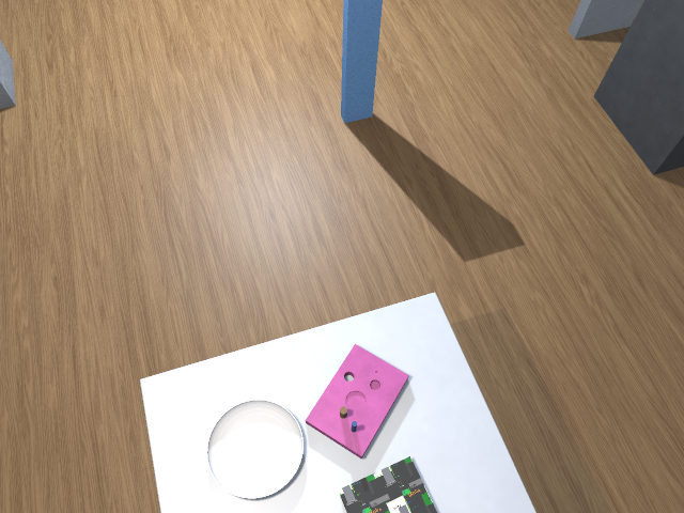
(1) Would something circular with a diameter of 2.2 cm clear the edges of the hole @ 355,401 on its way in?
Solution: Yes.
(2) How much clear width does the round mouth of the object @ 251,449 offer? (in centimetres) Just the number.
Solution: 17.4
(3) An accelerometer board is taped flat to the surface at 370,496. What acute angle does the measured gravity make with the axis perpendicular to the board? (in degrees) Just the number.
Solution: 0
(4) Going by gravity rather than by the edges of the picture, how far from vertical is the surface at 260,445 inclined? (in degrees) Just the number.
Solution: 90
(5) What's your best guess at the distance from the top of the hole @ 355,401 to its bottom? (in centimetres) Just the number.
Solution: 0.4
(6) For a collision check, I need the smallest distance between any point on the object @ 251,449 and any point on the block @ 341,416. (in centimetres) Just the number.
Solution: 1.4
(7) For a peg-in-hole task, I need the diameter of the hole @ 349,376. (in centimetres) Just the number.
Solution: 2.0
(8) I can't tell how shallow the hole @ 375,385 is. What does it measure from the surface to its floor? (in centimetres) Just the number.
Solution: 0.8
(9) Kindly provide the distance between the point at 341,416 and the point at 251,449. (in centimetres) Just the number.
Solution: 17.9
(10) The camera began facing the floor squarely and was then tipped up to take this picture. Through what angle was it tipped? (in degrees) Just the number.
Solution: 30
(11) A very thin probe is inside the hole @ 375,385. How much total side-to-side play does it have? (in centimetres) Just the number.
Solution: 2.1
